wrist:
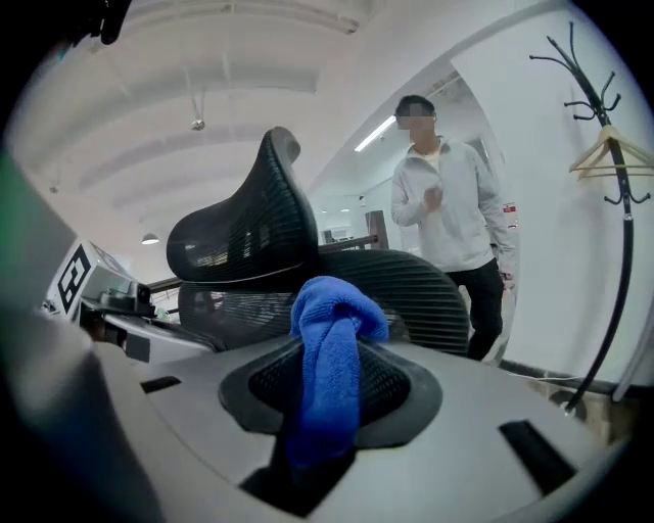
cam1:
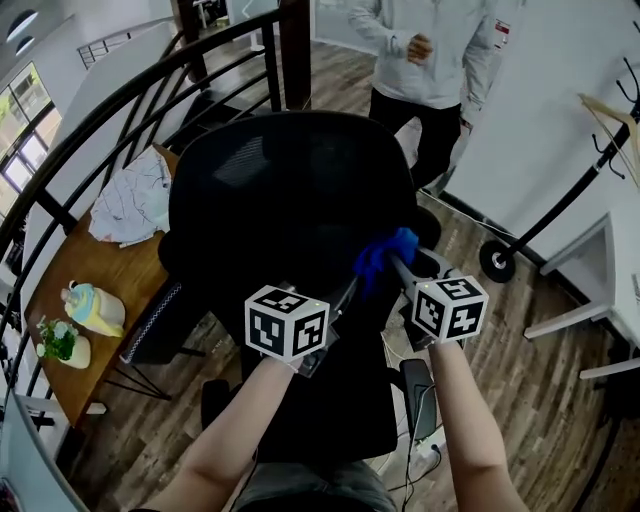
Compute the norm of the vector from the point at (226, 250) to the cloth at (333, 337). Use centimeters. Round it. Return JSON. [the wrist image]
{"estimate_cm": 21}
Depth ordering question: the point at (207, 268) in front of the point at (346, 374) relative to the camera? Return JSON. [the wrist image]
{"estimate": false}
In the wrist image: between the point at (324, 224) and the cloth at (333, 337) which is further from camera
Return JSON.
{"estimate": "point at (324, 224)"}
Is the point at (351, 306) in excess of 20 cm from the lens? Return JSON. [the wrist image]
{"estimate": false}
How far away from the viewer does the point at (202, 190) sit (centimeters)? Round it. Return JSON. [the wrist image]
{"estimate_cm": 361}
